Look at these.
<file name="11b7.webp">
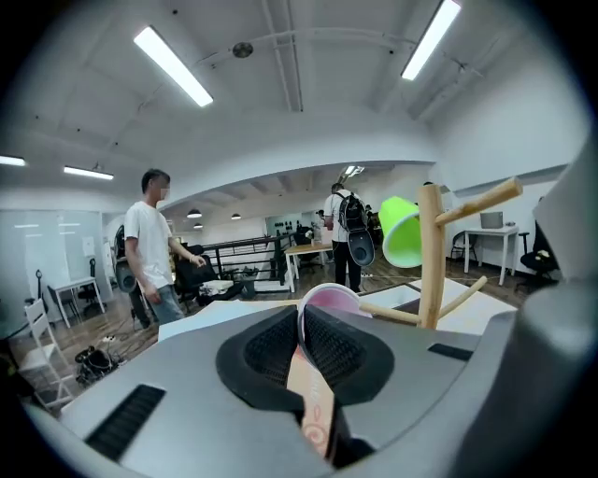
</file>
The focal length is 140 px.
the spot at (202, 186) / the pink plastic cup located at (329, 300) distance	3.59 m.
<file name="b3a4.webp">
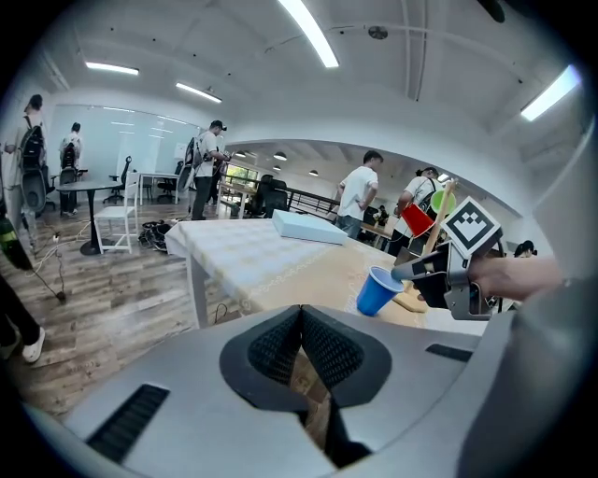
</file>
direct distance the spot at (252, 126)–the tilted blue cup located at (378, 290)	5.18 m.
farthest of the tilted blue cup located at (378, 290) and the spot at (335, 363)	The tilted blue cup located at (378, 290).
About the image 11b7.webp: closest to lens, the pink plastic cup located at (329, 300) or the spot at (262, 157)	The pink plastic cup located at (329, 300).
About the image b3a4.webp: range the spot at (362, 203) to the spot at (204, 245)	1.63 m.
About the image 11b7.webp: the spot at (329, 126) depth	2.45 m.
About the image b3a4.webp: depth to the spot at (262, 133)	3.53 m.
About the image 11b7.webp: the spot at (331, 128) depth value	2.45 m.
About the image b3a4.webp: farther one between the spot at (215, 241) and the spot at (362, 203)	The spot at (362, 203).
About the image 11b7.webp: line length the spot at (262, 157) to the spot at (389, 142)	2.72 m.
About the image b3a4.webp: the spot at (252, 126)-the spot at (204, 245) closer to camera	The spot at (204, 245).
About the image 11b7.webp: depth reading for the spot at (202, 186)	2.71 m.
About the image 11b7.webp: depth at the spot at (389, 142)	2.39 m.
